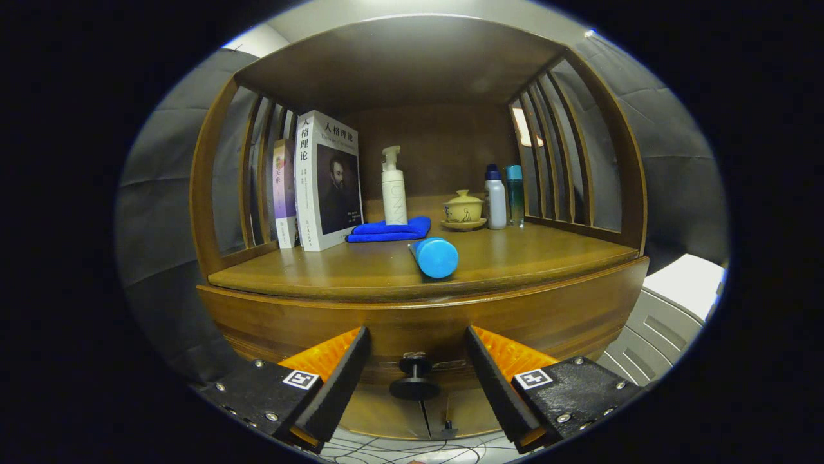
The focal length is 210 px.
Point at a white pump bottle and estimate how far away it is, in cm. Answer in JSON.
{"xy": [393, 190], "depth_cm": 38.2}
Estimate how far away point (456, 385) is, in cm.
14.2
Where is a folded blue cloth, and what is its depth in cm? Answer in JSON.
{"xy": [389, 230], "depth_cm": 34.6}
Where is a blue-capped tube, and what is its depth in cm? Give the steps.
Position in the image: (436, 256)
Opposite edges: (419, 266), (455, 247)
Apparent span = √((455 − 419)² + (266 − 247)²) = 41 px
True span ≈ 3.1 cm
Depth = focal length × true span ÷ apparent span = 210 × 3.1 ÷ 41 = 15.9 cm
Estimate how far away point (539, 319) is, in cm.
13.5
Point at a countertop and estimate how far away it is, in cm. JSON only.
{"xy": [528, 254], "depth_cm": 20.0}
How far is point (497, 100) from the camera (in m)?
0.396
